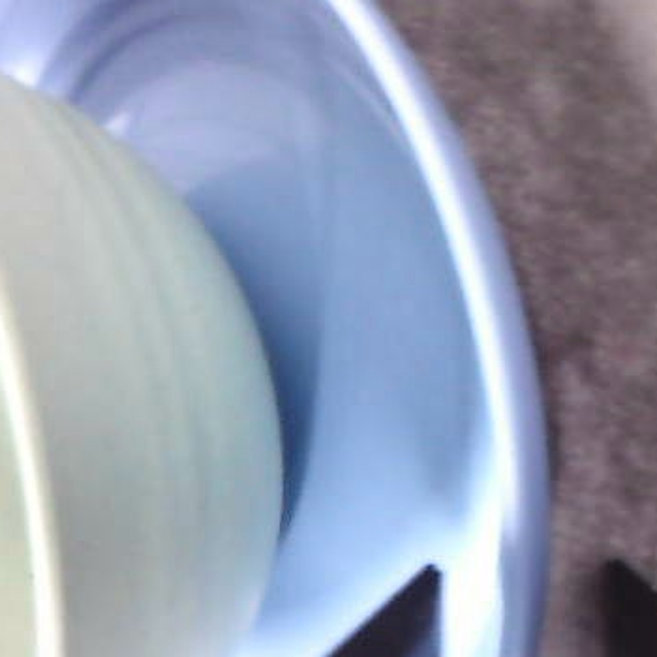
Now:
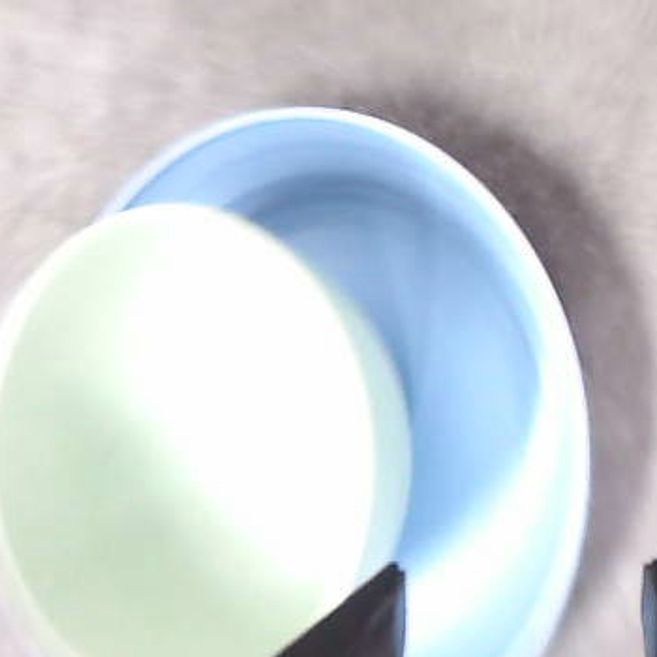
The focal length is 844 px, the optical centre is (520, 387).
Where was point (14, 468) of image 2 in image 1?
out of view
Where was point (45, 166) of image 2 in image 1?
out of view
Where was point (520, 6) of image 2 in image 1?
out of view
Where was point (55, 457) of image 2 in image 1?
out of view
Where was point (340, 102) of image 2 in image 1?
out of view
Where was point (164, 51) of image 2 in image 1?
out of view
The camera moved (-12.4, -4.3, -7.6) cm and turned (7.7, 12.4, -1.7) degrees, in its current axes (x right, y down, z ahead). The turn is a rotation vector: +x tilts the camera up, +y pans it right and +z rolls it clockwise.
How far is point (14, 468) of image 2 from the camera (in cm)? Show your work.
Same point in image 1: out of view, so can't triangulate
Depth by eye ≈ 25.3 cm
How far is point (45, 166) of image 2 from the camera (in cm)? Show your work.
Same point in image 1: out of view, so can't triangulate
Depth by eye ≈ 32.4 cm
